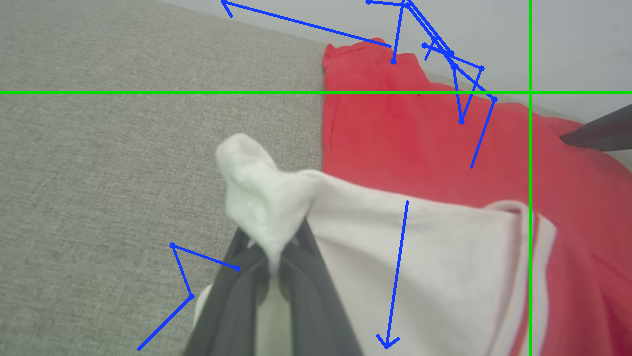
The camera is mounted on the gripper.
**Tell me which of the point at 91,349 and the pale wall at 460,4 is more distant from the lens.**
the pale wall at 460,4

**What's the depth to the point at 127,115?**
about 19.4 cm

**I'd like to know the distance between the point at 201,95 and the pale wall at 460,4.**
about 46.5 cm

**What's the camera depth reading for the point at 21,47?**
about 21.4 cm

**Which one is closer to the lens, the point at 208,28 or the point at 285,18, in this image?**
the point at 208,28

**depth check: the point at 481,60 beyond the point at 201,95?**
yep

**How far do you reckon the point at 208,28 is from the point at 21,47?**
about 16.1 cm

